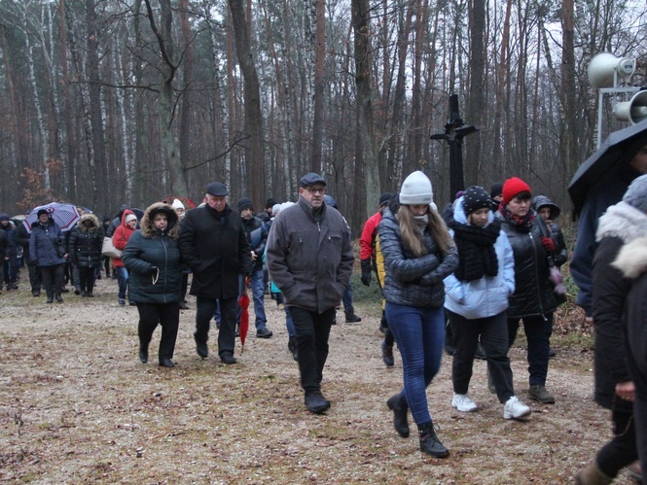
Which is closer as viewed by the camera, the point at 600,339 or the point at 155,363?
the point at 600,339

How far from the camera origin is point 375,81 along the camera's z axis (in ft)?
113

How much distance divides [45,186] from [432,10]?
2338 cm

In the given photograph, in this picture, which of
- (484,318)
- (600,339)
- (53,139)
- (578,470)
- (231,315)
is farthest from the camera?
(53,139)

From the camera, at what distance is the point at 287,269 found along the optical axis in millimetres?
6837

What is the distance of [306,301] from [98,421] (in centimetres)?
226

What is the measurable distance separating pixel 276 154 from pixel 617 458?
1692 inches

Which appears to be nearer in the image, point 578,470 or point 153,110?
point 578,470

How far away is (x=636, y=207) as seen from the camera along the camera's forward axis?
3.68 meters

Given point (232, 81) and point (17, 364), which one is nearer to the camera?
point (17, 364)

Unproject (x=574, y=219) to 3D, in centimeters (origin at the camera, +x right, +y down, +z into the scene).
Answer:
(177, -16, 517)

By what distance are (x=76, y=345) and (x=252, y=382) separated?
4.04 m

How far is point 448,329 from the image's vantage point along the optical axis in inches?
370

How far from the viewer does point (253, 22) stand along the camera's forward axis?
145 feet

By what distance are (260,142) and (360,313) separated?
20.2 feet

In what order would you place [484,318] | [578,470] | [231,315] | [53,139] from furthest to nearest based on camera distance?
[53,139], [231,315], [484,318], [578,470]

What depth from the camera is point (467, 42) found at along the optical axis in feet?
118

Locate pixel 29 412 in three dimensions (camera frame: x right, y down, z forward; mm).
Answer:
(-2890, 1675, 7268)

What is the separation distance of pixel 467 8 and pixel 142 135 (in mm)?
14767

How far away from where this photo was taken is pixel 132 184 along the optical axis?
150 feet

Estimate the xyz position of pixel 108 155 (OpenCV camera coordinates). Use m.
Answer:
(-14.73, -5.94, 50.57)

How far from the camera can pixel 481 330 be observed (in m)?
6.12

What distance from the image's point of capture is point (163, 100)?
20197mm
